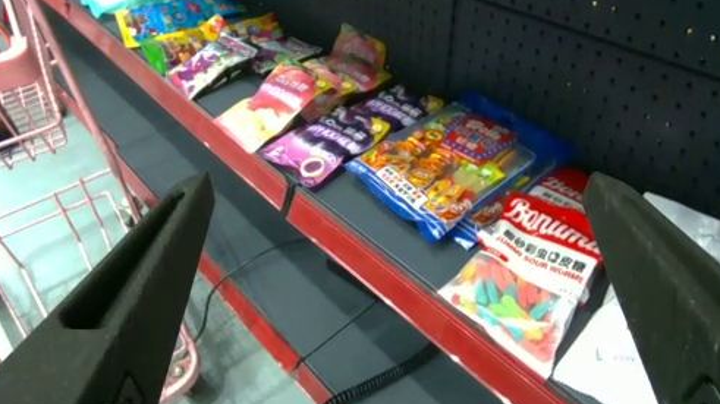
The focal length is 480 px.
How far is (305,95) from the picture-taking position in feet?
2.32

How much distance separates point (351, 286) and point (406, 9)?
534mm

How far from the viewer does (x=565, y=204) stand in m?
0.56

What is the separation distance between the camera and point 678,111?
0.52 metres

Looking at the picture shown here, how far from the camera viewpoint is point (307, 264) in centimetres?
102.8

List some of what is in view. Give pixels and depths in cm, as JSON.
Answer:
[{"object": "candy bags", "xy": [456, 155], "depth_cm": 59.7}]

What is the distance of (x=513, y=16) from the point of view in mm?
605

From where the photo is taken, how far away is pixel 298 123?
2.318ft

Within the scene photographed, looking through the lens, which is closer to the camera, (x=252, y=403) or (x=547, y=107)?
(x=547, y=107)

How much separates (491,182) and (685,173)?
0.21 metres

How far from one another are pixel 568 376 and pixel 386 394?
0.46 metres

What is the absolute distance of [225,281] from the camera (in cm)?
101.4

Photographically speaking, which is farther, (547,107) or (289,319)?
(289,319)

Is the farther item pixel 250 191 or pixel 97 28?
pixel 250 191

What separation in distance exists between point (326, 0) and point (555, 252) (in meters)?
0.62

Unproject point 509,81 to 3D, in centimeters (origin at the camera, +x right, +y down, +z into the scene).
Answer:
(20.3, -16.3, 65.6)

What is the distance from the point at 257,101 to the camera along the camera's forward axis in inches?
28.49

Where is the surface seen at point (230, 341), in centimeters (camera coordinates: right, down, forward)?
(-27.5, 30.2, 103.3)
